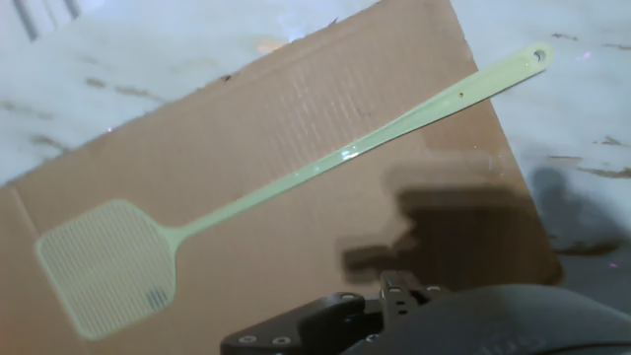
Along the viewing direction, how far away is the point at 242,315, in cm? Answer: approximately 41.2 cm
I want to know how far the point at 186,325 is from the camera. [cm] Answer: approximately 41.8 cm
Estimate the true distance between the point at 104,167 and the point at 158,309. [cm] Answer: approximately 14.0 cm
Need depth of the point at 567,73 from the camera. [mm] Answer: approximately 371 mm
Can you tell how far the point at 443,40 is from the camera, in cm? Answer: approximately 37.3 cm
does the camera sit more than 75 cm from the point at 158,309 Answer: no
